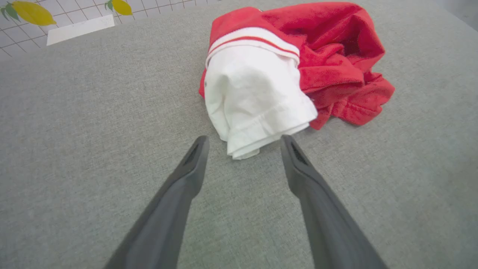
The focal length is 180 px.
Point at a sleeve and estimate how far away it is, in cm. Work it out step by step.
Location: (253, 89)
Opposite edges: (231, 46), (275, 140)
Apparent size = √((275 − 231)² + (140 − 46)²) = 104 px
True size ≈ 7.4 cm
Depth = focal length × true size / apparent size = 180 × 7.4 / 104 = 12.8 cm
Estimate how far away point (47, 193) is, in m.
0.138
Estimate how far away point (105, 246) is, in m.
0.125
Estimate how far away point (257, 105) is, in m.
0.125
